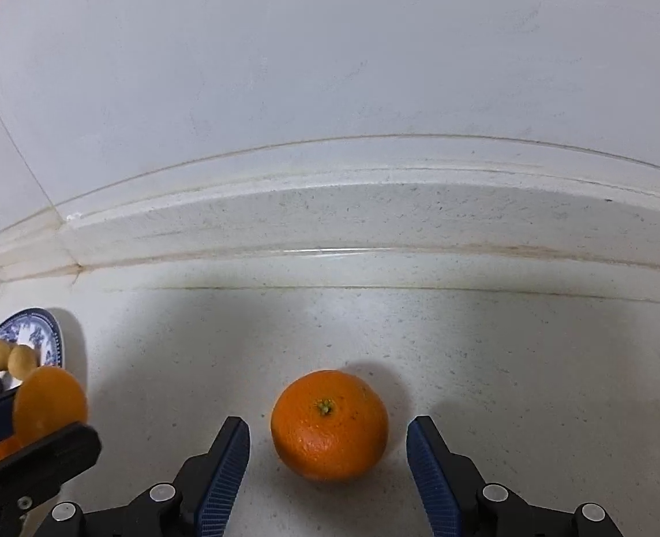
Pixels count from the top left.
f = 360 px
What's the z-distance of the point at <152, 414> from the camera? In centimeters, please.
14.9 cm
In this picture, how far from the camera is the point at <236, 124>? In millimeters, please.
175 mm
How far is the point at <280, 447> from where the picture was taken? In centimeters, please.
10.8 cm
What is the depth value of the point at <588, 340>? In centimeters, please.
13.6 cm
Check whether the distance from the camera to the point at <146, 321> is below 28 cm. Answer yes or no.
Yes
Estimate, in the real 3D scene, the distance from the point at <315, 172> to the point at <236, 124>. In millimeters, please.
50 mm
